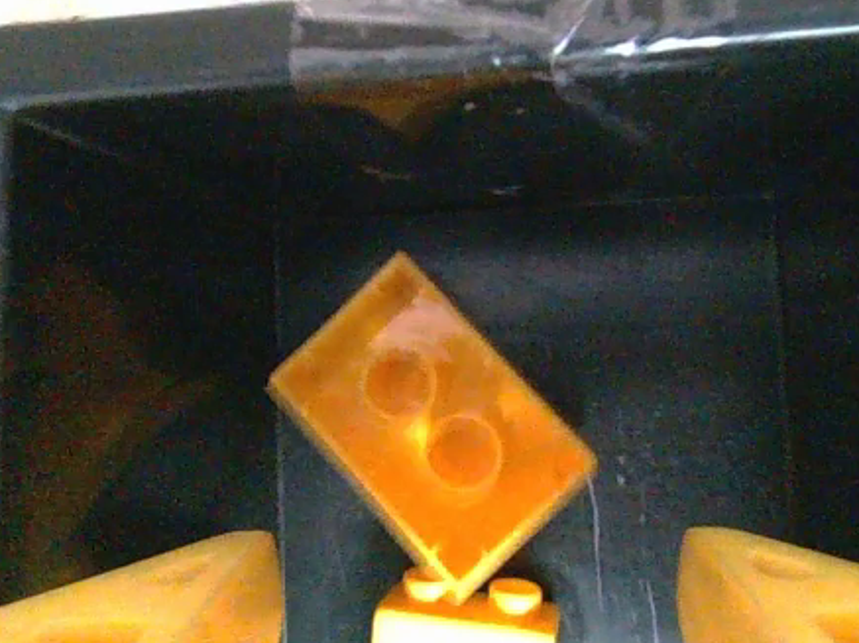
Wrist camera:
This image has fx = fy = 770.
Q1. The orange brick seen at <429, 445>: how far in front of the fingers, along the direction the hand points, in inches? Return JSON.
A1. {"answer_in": 1.2}

